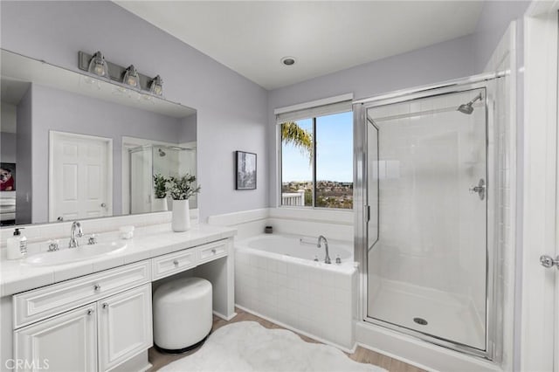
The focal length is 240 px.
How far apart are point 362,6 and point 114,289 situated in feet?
8.59

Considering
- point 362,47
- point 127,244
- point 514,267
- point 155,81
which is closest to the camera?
point 514,267

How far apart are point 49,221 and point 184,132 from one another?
1.27 meters

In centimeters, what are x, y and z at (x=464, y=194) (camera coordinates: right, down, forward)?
(161, 7, 209)

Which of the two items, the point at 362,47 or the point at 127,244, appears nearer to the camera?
the point at 127,244

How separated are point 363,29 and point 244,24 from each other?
1.07 meters

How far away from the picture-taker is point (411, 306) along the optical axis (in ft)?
6.79

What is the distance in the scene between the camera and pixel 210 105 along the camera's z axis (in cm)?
268

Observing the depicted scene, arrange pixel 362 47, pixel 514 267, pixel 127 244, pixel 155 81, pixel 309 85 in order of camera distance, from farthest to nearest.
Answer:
pixel 309 85, pixel 362 47, pixel 155 81, pixel 127 244, pixel 514 267

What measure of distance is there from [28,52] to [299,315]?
8.62ft

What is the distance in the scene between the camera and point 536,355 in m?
1.09

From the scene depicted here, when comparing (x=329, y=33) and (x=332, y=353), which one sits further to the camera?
(x=329, y=33)

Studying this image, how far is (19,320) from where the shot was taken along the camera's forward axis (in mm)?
1056

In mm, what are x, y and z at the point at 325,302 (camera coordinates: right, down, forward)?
(366, 930, 1914)

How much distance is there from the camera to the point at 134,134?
2.01 m

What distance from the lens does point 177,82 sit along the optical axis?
92.0 inches

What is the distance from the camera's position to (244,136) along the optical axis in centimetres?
315

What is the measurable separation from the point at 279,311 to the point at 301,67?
265 centimetres

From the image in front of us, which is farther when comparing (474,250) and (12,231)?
(474,250)

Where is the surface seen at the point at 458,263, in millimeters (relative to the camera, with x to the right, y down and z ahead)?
(1571, 677, 2102)

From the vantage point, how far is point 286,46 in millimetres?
2443

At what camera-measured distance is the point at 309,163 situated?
3.34 meters

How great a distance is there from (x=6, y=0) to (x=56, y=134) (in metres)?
0.76
